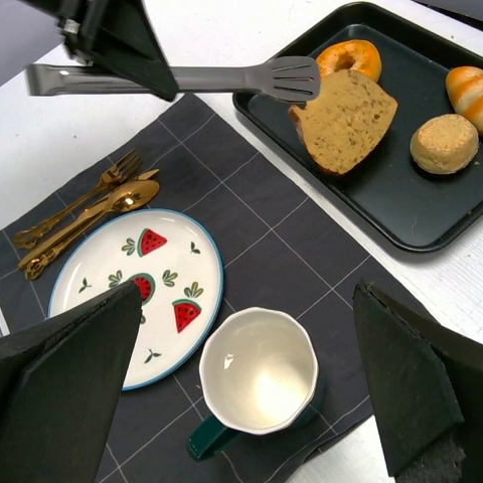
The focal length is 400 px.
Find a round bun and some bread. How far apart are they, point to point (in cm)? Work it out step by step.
Round bun: at (446, 141), depth ~ 39.6 cm
Bread: at (340, 126), depth ~ 40.8 cm
Difference across the image ~ 10.6 cm
Depth difference = 40.8 - 39.6 = 1.2 cm
Total distance = sqrt(difference across the image**2 + depth difference**2) = sqrt(10.6**2 + 1.2**2) = 10.7 cm
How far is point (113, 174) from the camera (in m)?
0.51
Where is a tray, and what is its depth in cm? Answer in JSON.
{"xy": [421, 210], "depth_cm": 41.0}
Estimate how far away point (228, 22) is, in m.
0.63
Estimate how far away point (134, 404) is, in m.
0.39
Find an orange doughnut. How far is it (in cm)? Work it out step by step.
Position in the image: (351, 54)
Edges: (317, 55), (380, 62)
Apparent span = sqrt((380 - 317)**2 + (62 - 55)**2) = 63 px
Physical span ~ 8.0 cm
Distance from the camera = focal length * physical span / apparent span = 400 * 8.0 / 63 = 50.8 cm
